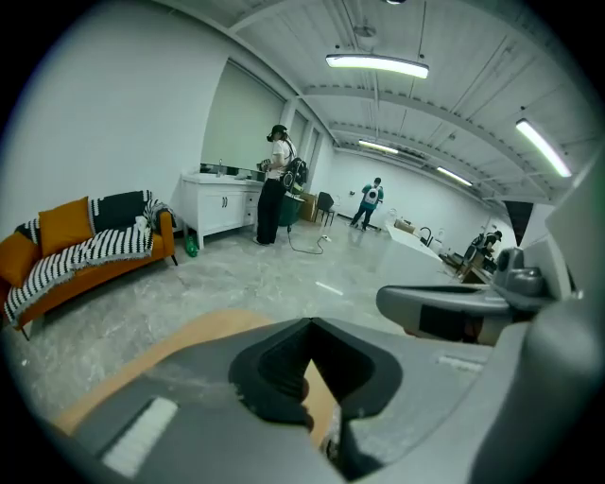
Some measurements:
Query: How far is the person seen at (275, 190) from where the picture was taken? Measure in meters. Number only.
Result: 1.609
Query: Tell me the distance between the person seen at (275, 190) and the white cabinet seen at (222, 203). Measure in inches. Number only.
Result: 25.3
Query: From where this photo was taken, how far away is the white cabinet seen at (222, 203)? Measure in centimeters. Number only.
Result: 148.4
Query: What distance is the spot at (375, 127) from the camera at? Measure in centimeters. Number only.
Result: 272.9
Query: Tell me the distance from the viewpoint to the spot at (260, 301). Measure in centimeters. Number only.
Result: 104.8
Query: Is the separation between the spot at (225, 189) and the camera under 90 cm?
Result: No
